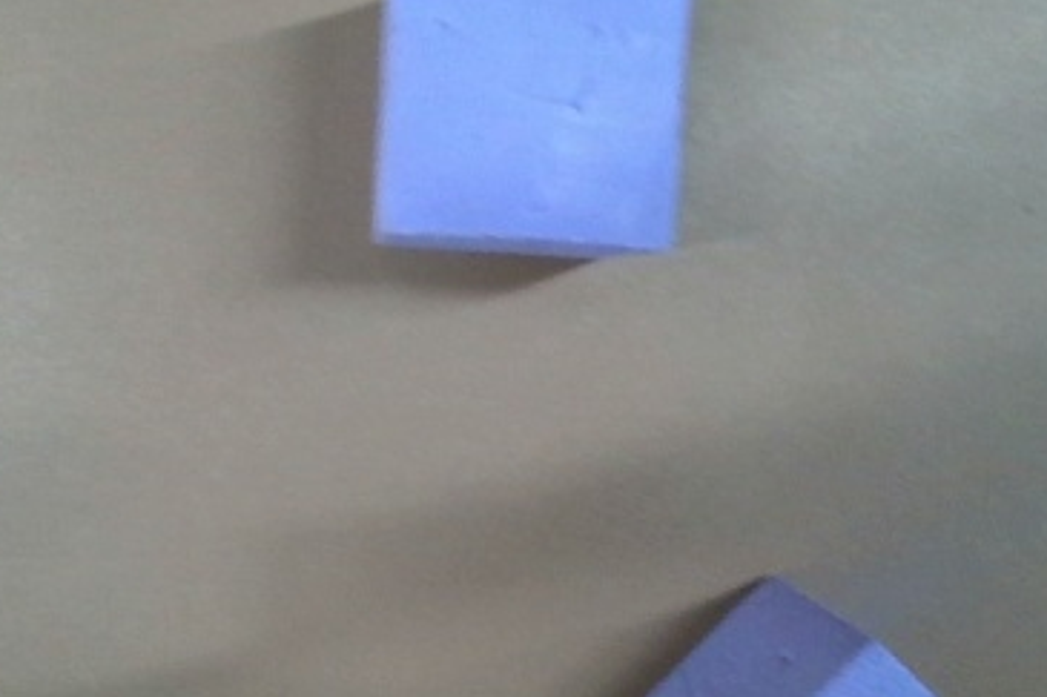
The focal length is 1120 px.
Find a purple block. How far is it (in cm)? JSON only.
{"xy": [532, 44], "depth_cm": 22.0}
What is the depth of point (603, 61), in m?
0.221
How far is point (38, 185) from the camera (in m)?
0.276
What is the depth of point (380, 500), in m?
0.285
